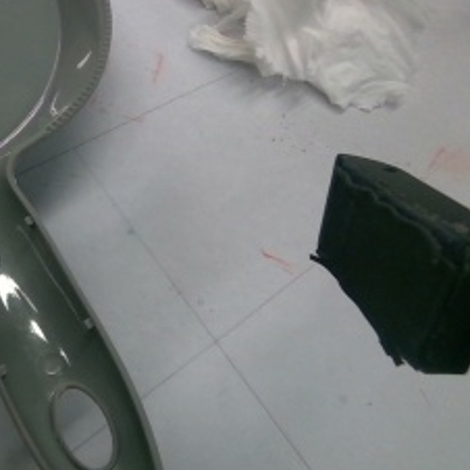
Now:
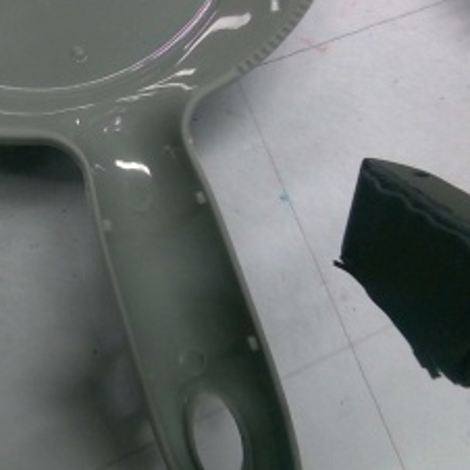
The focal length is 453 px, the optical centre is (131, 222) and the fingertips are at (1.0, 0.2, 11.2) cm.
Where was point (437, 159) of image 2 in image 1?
[249, 181]
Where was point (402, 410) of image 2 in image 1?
[276, 390]
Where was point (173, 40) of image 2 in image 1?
[17, 129]
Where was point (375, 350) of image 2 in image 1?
[238, 341]
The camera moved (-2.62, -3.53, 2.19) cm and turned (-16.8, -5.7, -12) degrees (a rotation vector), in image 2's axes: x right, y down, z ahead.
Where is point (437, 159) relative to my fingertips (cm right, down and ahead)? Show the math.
Same point in image 1: (249, 181)
Lens distortion: small
With the camera's turn undone = (249, 181) rotated by (16.8, 5.7, 12) degrees = (330, 70)
Shift in x = 330 - 437 = -107 px
Pixels from centre = 330 - 131 = 199 px
Depth = (focal length × move right - pixels from centre × move ahead) / shift = (453 × (-2.62) - 199 × 2.19) / (-107) = (-1186.86 - 435.81) / (-107) = -1622.67 / (-107) = 15.2 cm
Right of the camera ≈ 10.4 cm
Down from the camera ≈ -2.2 cm
Offset = (right, down, depth) - fingertips = (10.4, -2.2, 15.2) - (1.0, 0.2, 11.2) = (9.4, -2.4, 4.0) cm
Would the fingertips close on that exact spot? no
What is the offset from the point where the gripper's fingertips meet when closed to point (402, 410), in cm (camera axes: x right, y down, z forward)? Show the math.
Same point in image 1: (276, 390)
Lens distortion: small
With the camera's turn undone = (276, 390) rotated by (16.8, 5.7, 12) degrees = (291, 283)
Shift in y = 283 - 410 = -127 px
Pixels from centre = 283 - 222 = 61 px
Depth = (focal length × move down - pixels from centre × move ahead) / shift = (453 × (-3.53) - 61 × 2.19) / (-127) = (-1599.09 - 133.59) / (-127) = -1732.68 / (-127) = 13.6 cm
Right of the camera = (x - centre x) × depth / focal length = (402 - 131) × 13.6 / 453 = 8.1 cm
Down from the camera = (y - centre y) × depth / focal length = (410 - 222) × 13.6 / 453 = 5.6 cm
Offset = (right, down, depth) - fingertips = (8.1, 5.6, 13.6) - (1.0, 0.2, 11.2) = (7.1, 5.4, 2.4) cm
Would the fingertips close on that exact spot? no
